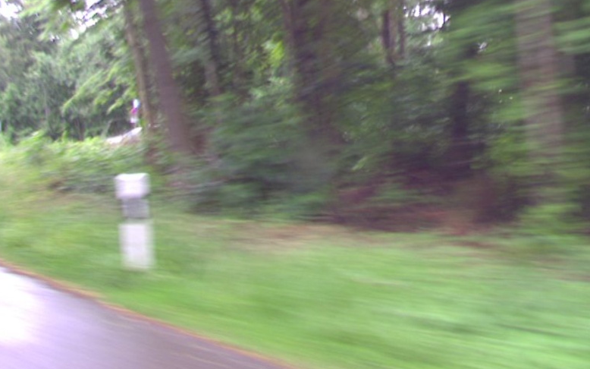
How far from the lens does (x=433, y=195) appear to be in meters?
13.1

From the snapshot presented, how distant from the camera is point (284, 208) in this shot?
40.0 ft

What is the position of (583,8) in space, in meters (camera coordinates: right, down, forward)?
(4.23, -2.49, 10.51)

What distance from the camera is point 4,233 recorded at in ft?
36.8

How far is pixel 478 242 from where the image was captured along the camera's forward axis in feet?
33.2

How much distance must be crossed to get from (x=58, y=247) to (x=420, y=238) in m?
5.12

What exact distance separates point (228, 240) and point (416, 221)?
3348 millimetres

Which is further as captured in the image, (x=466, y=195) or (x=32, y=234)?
(x=466, y=195)

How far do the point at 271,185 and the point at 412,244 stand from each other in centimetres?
247

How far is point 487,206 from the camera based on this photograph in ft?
35.8

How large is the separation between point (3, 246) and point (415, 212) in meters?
5.84

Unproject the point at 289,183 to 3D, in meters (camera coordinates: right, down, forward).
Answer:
(-0.05, -0.02, 11.68)

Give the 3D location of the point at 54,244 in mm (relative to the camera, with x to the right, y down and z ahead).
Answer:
(-3030, 728, 10281)

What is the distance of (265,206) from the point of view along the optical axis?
39.6 feet

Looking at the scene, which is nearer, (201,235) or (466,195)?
(201,235)

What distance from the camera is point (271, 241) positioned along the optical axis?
10209mm

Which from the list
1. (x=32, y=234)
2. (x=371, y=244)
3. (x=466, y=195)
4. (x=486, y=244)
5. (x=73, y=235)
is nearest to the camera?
(x=73, y=235)

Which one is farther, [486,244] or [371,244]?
[371,244]

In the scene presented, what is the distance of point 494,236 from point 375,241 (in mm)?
1875

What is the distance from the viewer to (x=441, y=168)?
597 inches

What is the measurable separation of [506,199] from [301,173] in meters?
3.30

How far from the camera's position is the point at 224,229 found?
1173cm

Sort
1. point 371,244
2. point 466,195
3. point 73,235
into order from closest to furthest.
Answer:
point 73,235 → point 371,244 → point 466,195
